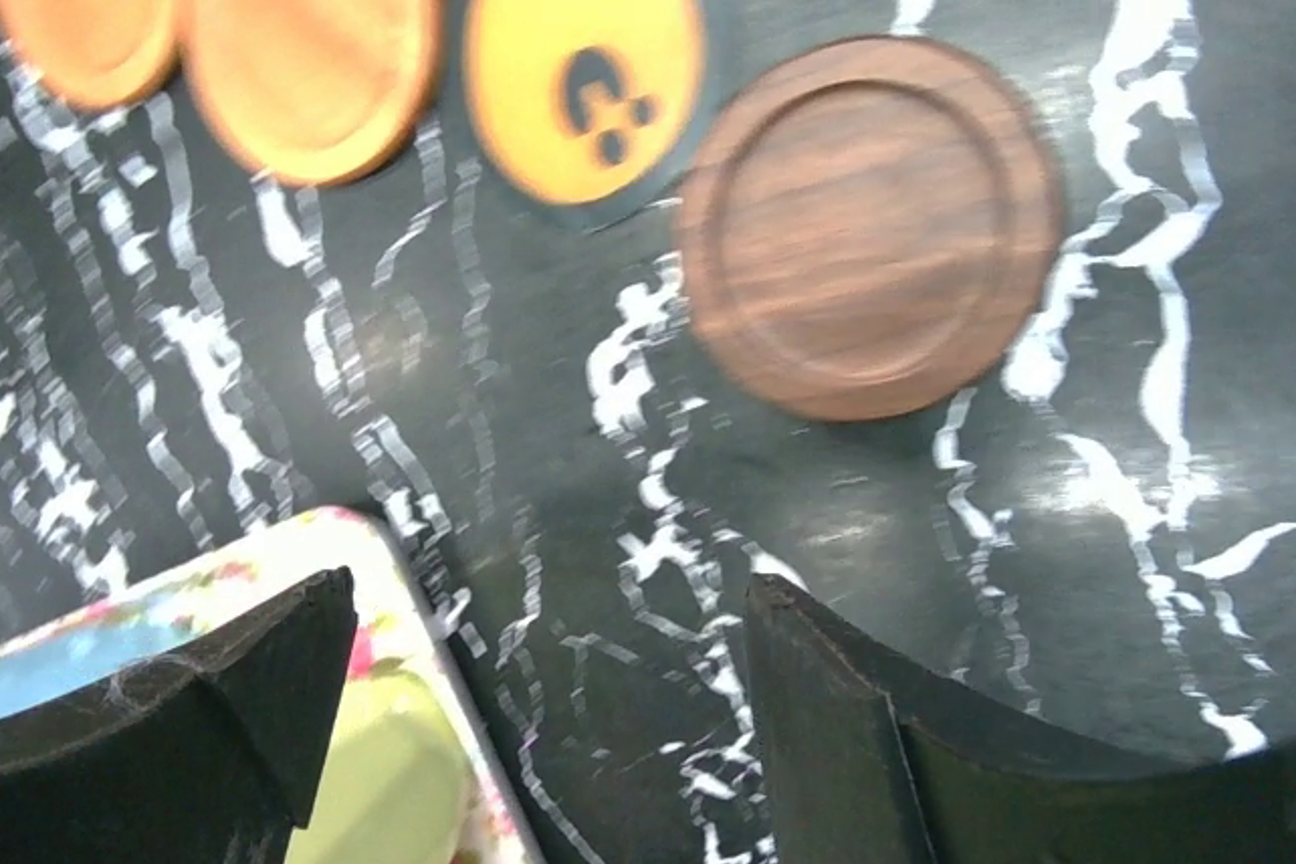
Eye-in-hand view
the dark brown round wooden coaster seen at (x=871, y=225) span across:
8.8 cm.
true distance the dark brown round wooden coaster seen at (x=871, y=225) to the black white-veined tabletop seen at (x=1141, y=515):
9.4 cm.
